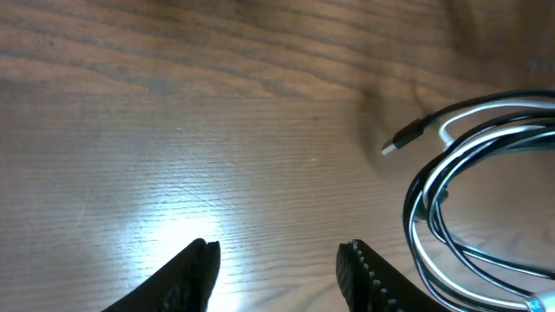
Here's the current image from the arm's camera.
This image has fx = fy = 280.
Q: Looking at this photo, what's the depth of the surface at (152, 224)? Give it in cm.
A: 21.1cm
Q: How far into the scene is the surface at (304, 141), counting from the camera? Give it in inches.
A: 9.4in
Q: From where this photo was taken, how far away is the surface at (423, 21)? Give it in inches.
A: 9.8in
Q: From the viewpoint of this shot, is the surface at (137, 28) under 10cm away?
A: No
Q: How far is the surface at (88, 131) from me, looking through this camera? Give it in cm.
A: 18.1cm
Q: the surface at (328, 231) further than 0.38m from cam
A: No
